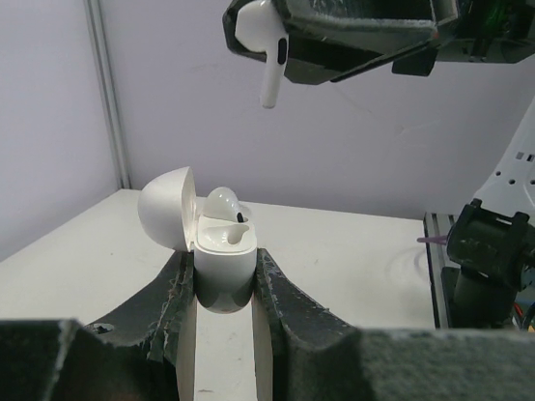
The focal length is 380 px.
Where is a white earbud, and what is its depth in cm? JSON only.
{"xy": [259, 30], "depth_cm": 11.6}
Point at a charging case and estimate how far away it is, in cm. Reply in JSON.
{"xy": [224, 244], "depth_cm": 11.9}
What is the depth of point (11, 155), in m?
0.699
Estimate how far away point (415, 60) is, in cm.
26.1
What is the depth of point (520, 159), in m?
0.393
